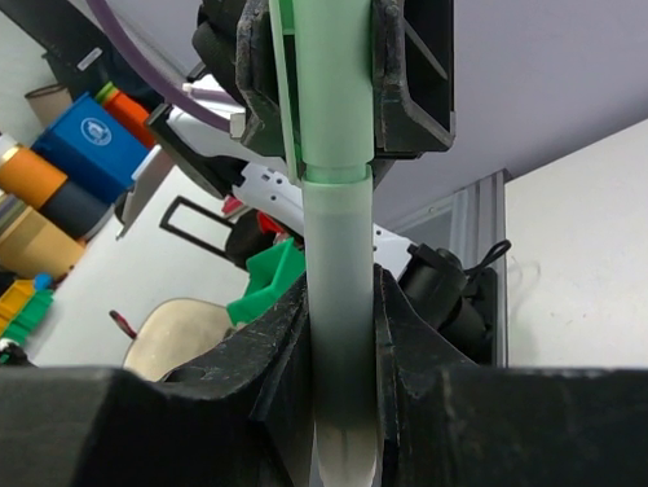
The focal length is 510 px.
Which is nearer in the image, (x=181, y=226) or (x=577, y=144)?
(x=577, y=144)

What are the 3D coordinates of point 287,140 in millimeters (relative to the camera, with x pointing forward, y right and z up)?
(100, -7, 20)

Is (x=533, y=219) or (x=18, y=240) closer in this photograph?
(x=533, y=219)

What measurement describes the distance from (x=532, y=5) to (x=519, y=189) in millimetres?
252

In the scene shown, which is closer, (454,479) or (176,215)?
(454,479)

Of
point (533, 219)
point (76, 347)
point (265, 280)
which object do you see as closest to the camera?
point (533, 219)

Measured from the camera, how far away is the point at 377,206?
0.89 meters

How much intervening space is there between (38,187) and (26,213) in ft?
0.58

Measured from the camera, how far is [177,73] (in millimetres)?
757

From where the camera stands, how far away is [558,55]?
614mm

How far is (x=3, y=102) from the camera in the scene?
8.280ft

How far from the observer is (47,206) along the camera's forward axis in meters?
2.44

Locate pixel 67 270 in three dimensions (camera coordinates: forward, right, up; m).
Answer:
(2.361, -1.137, -0.115)

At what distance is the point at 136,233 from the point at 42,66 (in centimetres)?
111.8

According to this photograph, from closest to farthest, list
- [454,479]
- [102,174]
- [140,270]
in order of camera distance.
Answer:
[454,479] < [140,270] < [102,174]

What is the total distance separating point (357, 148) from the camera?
3.85 inches

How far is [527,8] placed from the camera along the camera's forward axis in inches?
22.94

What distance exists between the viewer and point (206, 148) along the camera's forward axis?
1.537 feet

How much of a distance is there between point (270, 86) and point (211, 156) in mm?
396

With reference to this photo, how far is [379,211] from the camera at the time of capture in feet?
2.94

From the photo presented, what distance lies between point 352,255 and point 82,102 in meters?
2.82

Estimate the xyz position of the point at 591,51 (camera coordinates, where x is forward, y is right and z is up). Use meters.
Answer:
(0.599, 0.336, 0.241)

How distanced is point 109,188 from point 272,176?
234.7 centimetres
